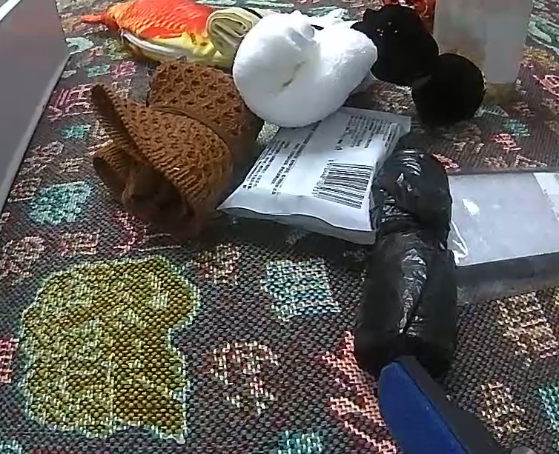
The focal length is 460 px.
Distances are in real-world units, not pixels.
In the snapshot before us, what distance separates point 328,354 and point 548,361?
0.13m

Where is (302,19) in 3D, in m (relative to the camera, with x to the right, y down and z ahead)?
(0.019, -0.129, 0.269)

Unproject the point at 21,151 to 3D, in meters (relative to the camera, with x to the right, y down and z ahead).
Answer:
(-0.215, -0.066, 0.342)

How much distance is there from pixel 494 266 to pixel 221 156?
0.18 meters

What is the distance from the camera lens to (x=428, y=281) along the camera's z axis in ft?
0.66

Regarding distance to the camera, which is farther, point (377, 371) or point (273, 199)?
point (273, 199)

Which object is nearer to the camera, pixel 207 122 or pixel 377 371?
pixel 377 371

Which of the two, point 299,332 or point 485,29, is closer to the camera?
point 299,332

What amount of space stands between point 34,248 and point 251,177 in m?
0.15

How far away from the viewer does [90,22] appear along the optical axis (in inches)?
20.73

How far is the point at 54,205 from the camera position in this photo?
30.8 centimetres

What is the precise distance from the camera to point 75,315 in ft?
0.79

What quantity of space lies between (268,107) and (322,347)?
0.15 m

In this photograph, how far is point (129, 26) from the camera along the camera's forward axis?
443mm

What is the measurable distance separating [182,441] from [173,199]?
0.14 meters

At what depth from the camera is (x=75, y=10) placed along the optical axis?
2.052 ft

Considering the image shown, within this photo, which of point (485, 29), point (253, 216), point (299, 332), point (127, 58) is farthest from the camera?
point (127, 58)

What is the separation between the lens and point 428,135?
0.37m

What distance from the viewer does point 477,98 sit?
35.0 centimetres

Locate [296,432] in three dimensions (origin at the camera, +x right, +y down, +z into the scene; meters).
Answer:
(0.011, 0.095, 0.201)

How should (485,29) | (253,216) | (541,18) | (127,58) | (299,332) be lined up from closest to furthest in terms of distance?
(299,332) < (253,216) < (485,29) < (127,58) < (541,18)

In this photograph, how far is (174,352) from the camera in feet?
0.75

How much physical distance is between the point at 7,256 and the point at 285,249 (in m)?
0.19
